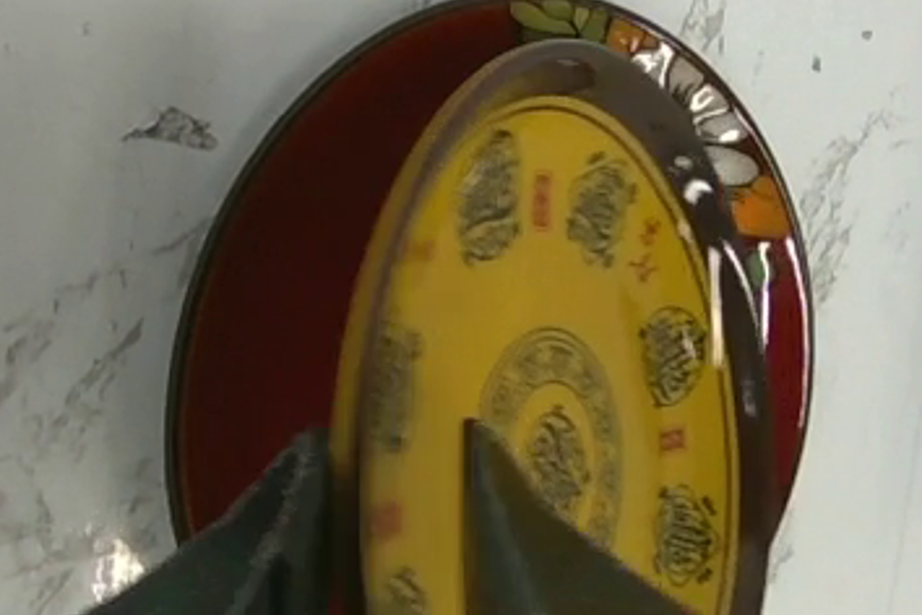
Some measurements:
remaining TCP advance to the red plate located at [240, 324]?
0.025 m forward.
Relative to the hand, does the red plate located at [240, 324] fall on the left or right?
For the red plate located at [240, 324], it's left.
